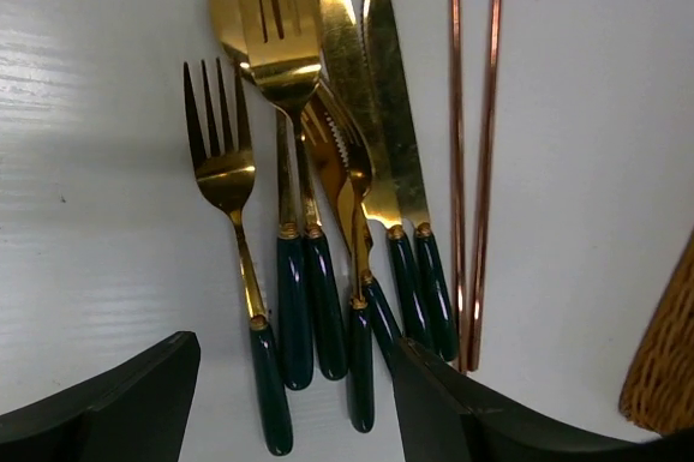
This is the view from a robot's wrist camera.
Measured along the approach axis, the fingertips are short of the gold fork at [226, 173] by 0.069 m.
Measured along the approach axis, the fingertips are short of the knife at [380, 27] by 0.113 m.
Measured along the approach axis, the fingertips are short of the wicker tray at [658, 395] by 0.076 m.
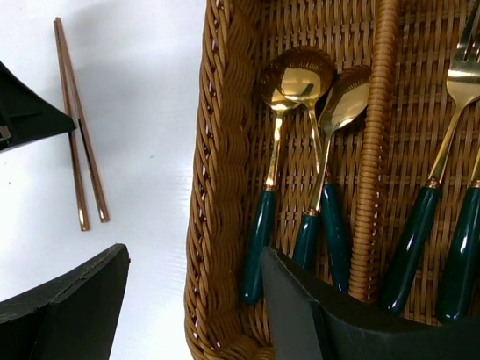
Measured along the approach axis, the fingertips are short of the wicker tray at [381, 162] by 0.052 m.
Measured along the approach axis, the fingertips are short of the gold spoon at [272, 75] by 0.150 m.
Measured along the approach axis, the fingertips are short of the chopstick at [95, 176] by 0.162 m.
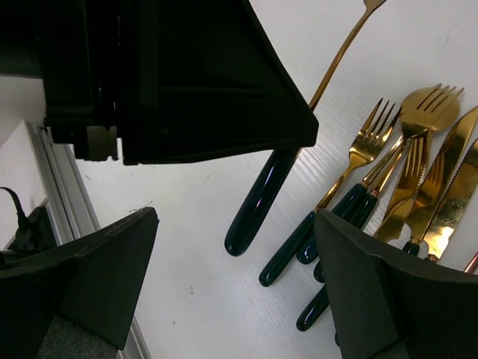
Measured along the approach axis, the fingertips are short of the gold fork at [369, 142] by 0.103 m.
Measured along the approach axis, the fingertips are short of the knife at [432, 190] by 0.055 m.
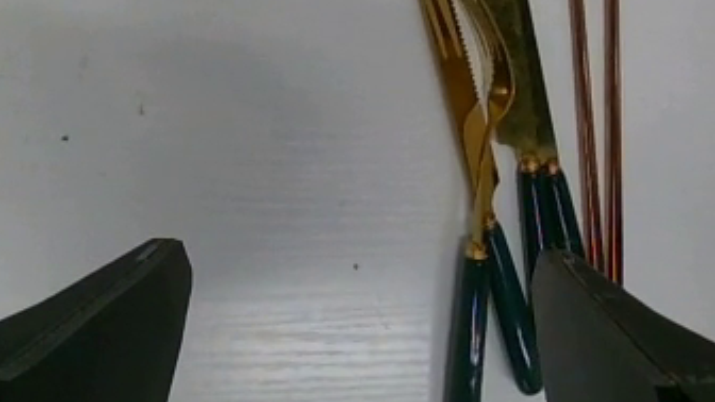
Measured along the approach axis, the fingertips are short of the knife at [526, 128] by 0.136 m.
